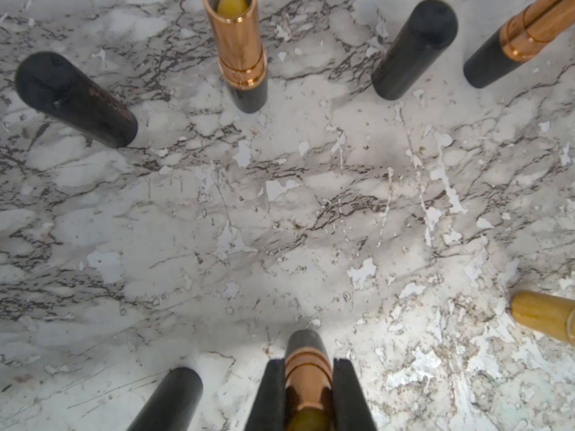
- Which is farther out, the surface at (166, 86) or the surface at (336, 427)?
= surface at (166, 86)
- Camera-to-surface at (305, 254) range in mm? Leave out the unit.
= 150
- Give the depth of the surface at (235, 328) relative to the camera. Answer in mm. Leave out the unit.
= 147
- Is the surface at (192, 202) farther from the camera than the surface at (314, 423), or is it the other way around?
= surface at (192, 202)
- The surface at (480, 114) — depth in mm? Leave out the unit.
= 157
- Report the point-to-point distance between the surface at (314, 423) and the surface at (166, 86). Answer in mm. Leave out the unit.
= 149
